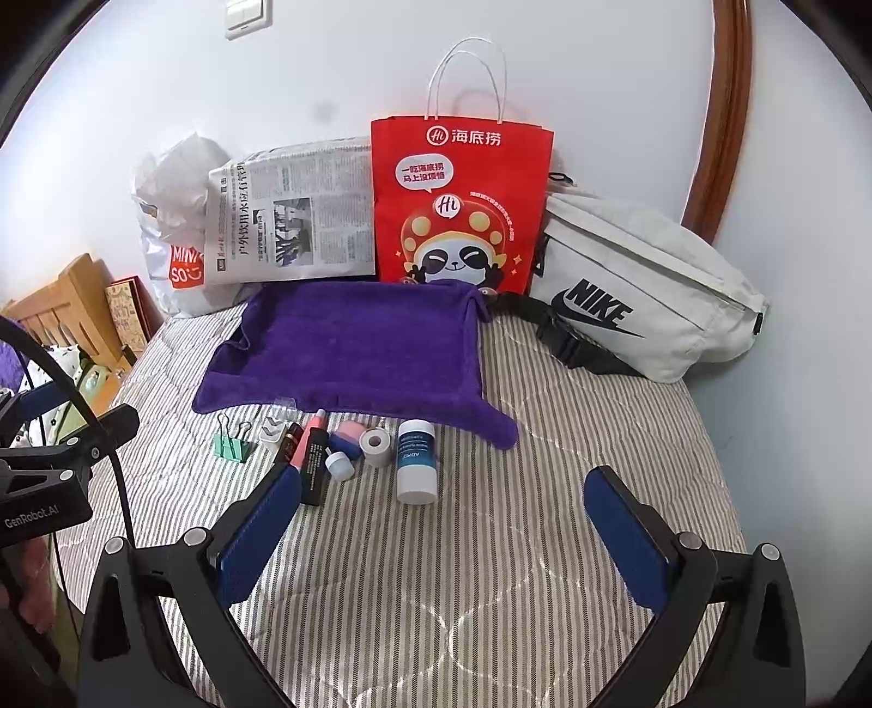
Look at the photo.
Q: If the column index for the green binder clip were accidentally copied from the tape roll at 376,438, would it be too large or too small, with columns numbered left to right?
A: Too large.
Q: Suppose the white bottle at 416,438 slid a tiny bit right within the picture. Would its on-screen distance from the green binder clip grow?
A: Yes.
